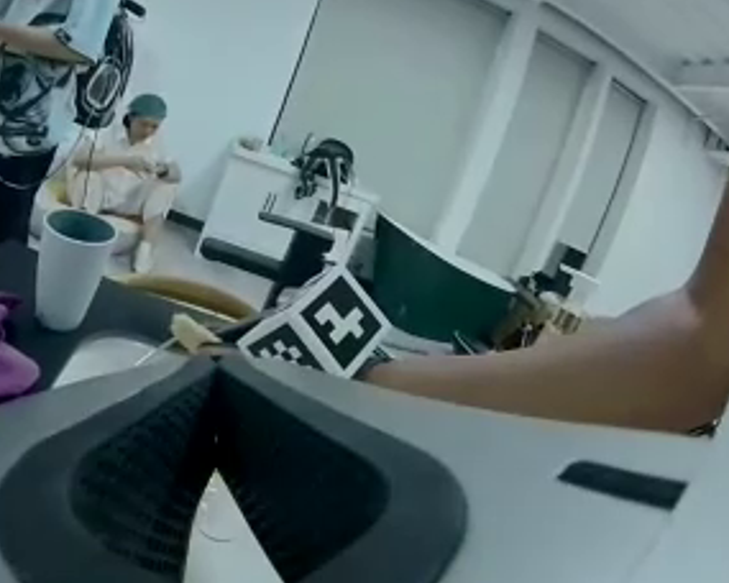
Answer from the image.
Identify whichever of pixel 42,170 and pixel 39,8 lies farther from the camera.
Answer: That would be pixel 42,170.
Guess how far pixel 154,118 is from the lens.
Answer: About 1.6 meters.
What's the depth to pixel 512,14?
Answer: Close to 2.7 meters.
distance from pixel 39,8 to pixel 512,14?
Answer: Best guess: 3.4 meters.
